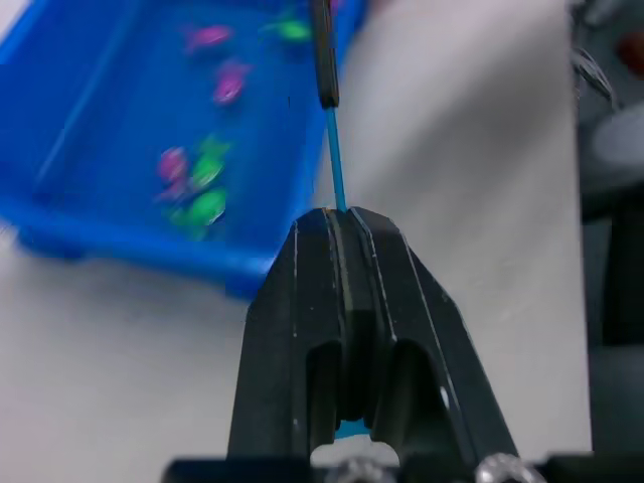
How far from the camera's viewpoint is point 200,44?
30.1 cm

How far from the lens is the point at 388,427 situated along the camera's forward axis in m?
0.064

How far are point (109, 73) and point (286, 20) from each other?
13.9 cm

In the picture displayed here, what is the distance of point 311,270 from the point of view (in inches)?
2.58

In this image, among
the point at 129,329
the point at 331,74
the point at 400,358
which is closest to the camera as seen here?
the point at 400,358

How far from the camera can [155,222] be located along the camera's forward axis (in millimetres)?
248

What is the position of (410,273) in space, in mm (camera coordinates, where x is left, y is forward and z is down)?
(-15, 66, 5)

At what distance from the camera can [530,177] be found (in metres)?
0.300

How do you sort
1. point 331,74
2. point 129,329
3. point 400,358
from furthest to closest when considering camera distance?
point 129,329, point 331,74, point 400,358

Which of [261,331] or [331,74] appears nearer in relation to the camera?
[261,331]

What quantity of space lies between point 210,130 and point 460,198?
185 mm

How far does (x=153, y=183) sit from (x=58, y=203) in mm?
63

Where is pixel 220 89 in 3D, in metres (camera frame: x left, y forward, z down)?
(0.073, 0.285, -0.111)

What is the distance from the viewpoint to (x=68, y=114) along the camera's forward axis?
0.860 ft

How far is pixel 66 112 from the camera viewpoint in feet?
0.854

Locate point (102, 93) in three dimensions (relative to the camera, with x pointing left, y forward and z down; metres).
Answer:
(0.156, 0.278, -0.106)

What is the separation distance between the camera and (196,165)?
0.260m

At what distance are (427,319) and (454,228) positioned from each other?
0.235 meters

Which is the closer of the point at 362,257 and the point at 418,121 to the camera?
the point at 362,257

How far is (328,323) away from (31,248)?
0.273 m

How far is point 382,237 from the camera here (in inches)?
2.81

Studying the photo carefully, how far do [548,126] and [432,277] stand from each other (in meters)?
0.317
